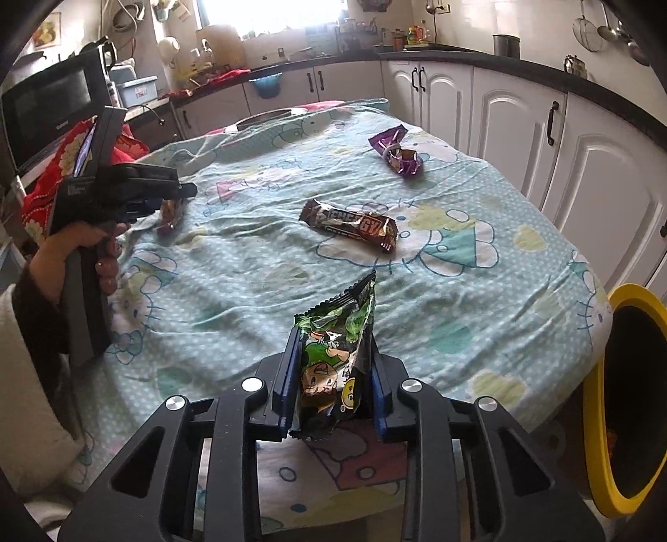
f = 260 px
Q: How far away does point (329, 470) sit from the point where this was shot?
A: Roughly 0.086 meters.
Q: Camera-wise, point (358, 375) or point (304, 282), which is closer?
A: That's point (358, 375).
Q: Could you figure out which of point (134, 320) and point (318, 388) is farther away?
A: Point (134, 320) is the farther one.
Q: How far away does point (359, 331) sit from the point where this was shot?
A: 0.105 meters from the camera.
